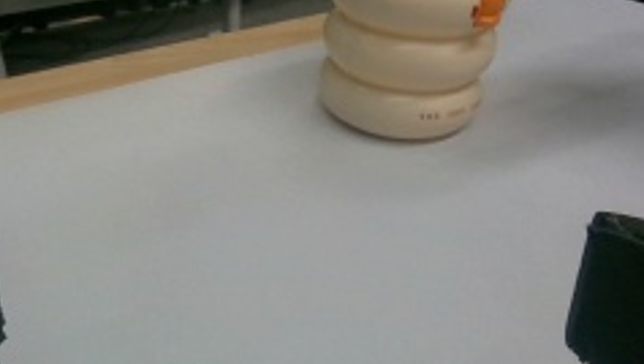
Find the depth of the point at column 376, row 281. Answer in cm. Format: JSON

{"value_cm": 27.1}

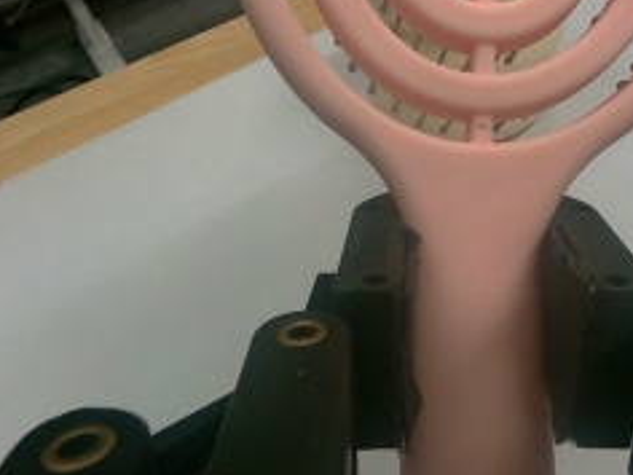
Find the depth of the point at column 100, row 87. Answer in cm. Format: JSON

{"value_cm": 43.9}

